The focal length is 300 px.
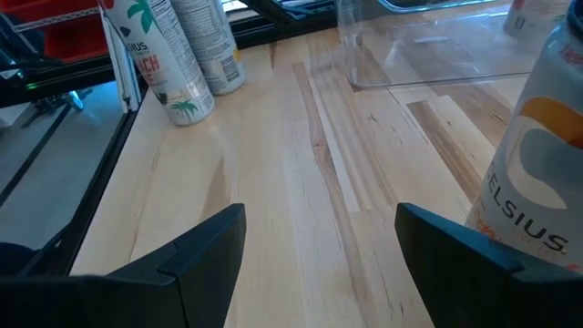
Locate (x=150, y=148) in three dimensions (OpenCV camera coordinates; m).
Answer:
(-0.163, -0.016, 0.328)

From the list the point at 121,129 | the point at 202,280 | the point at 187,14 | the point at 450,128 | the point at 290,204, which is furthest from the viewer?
the point at 121,129

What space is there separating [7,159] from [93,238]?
2.36 meters

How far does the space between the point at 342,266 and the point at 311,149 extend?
118mm

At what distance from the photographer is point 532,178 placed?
0.287 ft

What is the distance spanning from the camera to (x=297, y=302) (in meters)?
0.19

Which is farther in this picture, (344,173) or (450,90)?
(450,90)

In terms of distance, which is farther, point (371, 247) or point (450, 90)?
point (450, 90)

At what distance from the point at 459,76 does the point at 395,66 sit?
69mm

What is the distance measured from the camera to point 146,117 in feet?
1.23

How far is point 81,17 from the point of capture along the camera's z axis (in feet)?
6.30

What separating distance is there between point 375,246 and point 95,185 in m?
0.28

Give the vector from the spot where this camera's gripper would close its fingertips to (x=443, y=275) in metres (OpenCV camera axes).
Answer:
(0.028, 0.011, -0.032)

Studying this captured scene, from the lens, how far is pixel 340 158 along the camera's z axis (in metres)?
0.27

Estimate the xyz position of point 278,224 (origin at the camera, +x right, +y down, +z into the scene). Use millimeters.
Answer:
(-15, 47, 230)

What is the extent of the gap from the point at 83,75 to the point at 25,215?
1.53 m

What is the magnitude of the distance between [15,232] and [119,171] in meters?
1.65

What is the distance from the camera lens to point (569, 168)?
7.5 cm

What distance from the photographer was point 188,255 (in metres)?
0.07

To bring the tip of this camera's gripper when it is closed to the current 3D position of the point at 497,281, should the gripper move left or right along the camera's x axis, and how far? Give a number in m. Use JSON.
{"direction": "right", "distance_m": 0.030}

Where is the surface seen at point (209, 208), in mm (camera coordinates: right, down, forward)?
(-75, 38, 254)

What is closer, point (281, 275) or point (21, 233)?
point (281, 275)

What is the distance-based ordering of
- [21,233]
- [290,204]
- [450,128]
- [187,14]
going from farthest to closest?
[21,233] → [187,14] → [450,128] → [290,204]

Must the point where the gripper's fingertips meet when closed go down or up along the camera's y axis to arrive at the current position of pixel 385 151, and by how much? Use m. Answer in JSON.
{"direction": "up", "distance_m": 0.029}

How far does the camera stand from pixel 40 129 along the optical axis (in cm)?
209.0

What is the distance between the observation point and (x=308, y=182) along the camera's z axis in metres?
0.25

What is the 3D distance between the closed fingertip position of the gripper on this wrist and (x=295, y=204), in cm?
13.3
